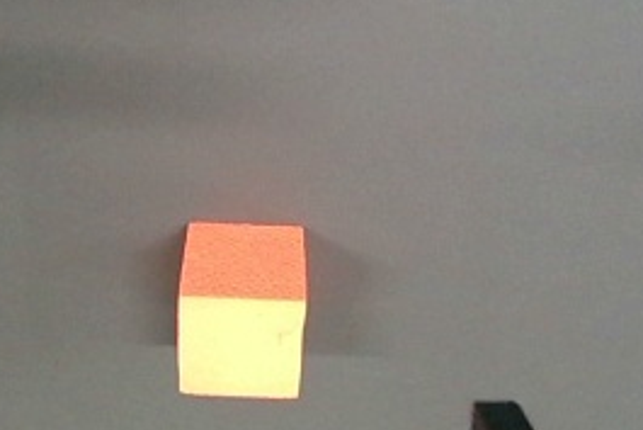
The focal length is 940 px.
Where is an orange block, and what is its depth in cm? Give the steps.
Position in the image: (246, 270)
Edges: (237, 397), (245, 225)
Size in pixels = √((245 − 237)² + (397 − 225)²) = 172 px
Physical size ≈ 8.5 cm
Distance = focal length × physical size ÷ size in pixels = 940 × 8.5 ÷ 172 = 46.5 cm
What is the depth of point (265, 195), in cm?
48.1
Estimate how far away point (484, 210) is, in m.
0.48
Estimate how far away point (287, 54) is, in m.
0.45
